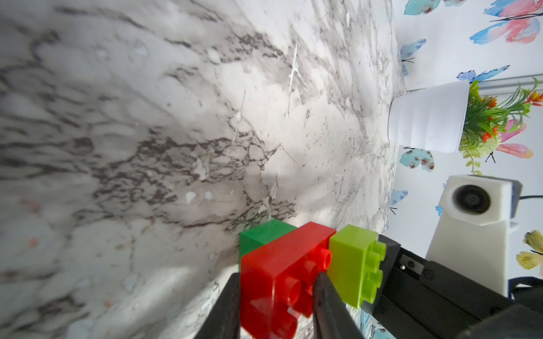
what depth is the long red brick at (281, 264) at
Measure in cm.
7.6
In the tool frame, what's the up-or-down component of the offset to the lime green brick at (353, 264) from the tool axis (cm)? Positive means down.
-1.0
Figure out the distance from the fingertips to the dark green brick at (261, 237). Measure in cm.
2.0
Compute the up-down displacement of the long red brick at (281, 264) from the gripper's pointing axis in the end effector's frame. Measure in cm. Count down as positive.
-2.3
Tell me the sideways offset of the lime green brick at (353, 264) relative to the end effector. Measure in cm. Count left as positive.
-3.8
